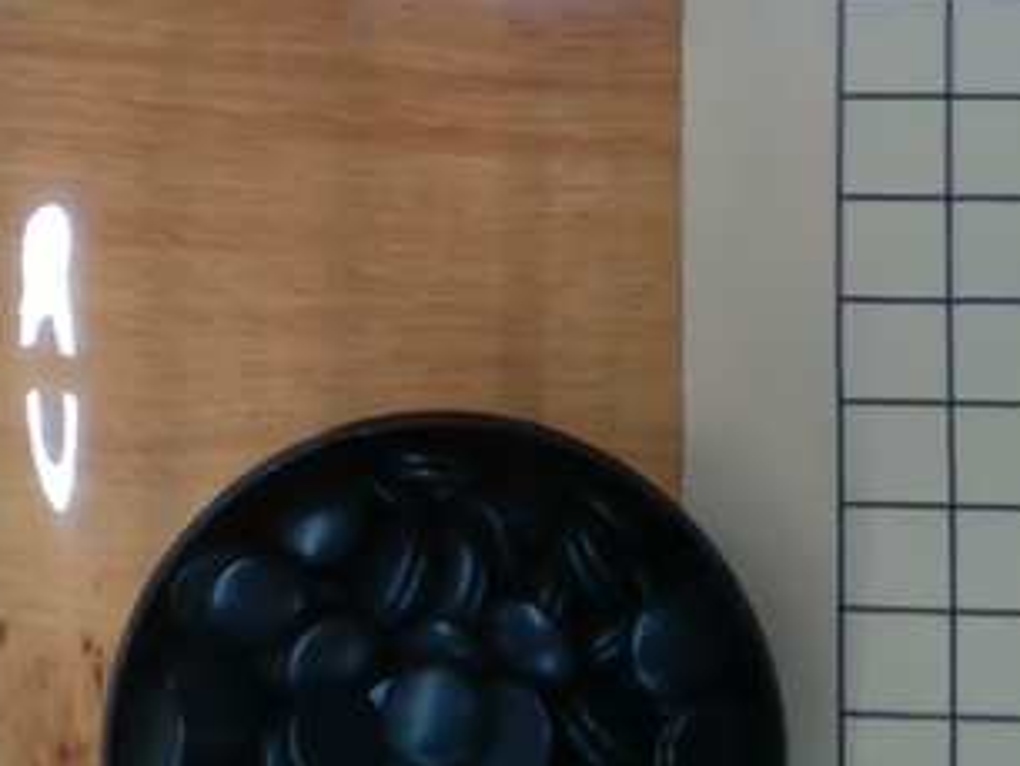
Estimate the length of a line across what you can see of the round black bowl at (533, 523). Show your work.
Physical size: about 12.6 cm
Edges: (124, 633), (774, 673)
Size in pixels = sqrt((774 - 124)^2 + (673 - 633)^2) = 651 px
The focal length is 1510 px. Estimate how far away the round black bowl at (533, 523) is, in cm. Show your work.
Distance from the camera = focal length * physical size / size in pixels = 1510 * 12.6 / 651 = 29.2 cm
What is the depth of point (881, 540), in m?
0.332
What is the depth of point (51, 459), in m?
0.333
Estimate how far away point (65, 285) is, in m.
0.335
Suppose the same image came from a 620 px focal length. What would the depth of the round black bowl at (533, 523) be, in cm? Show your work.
Distance from the camera = focal length * physical size / size in pixels = 620 * 12.6 / 651 = 12.0 cm
